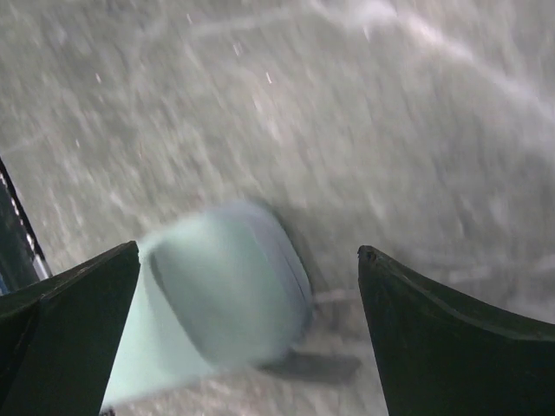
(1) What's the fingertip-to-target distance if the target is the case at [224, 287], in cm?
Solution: approx 1.6 cm
